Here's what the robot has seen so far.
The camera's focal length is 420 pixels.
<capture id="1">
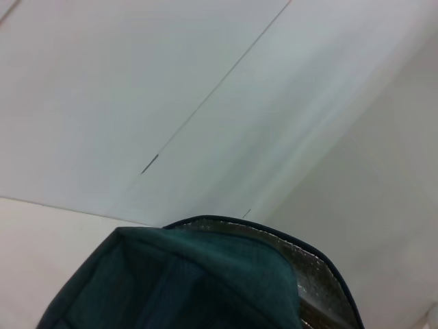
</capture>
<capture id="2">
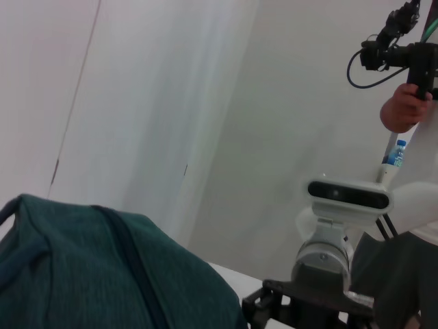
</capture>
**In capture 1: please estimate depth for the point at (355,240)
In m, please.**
1.70 meters

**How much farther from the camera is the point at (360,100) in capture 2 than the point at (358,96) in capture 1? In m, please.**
0.28 meters

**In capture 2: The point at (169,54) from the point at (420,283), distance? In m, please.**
0.77 meters

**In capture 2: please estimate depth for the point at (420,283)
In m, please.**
0.88 meters

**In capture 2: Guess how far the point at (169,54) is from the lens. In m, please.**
1.03 meters

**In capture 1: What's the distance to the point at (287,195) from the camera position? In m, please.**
1.75 meters

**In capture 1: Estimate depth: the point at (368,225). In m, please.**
1.69 meters

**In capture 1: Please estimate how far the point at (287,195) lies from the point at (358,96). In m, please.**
0.50 meters

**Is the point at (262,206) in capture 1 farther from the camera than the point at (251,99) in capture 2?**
no

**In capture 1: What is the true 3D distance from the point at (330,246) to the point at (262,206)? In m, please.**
0.38 meters

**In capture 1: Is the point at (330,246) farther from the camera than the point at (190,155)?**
yes

